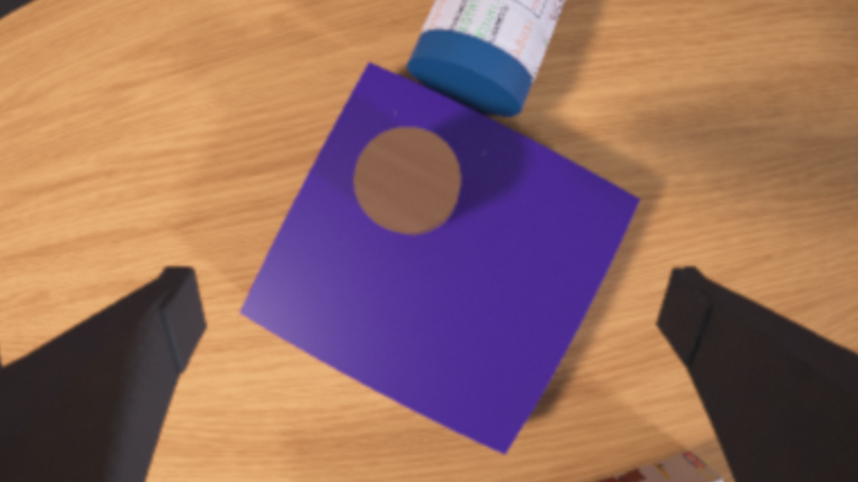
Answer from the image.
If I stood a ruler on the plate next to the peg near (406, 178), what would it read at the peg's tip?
0.04 metres.
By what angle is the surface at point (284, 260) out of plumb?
90°.
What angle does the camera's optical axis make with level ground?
88°.
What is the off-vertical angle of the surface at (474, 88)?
0°.
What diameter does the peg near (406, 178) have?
0.04 metres.
